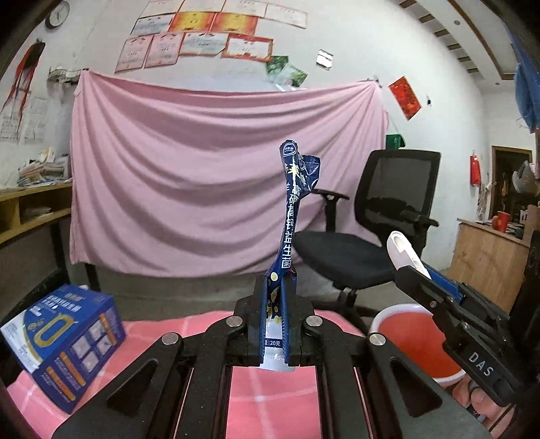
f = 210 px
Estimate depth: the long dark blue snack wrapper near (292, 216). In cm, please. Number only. 11.3
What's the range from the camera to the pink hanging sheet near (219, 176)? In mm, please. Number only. 946
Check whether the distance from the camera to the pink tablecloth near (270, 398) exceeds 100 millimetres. Yep
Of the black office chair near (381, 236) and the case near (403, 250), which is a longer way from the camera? black office chair
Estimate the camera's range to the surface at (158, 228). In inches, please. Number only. 35.4
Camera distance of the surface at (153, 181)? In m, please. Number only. 0.849
